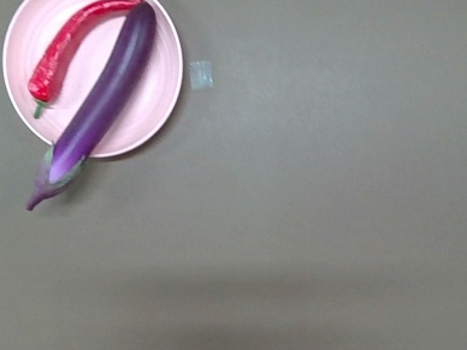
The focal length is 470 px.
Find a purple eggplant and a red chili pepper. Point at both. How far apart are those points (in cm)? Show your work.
Purple eggplant: at (102, 107), depth ≈ 48.5 cm
Red chili pepper: at (46, 81), depth ≈ 50.8 cm
Offset in the image plane ≈ 7.8 cm
Depth offset = 50.8 - 48.5 = 2.3 cm
Total distance = √(offset in the image plane² + depth offset²) = √(7.8² + 2.3²) = 8.1 cm
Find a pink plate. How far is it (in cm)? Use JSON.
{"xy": [48, 6], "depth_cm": 51.3}
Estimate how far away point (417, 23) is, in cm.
51.4
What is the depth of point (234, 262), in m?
0.55
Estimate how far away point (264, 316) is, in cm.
55.9
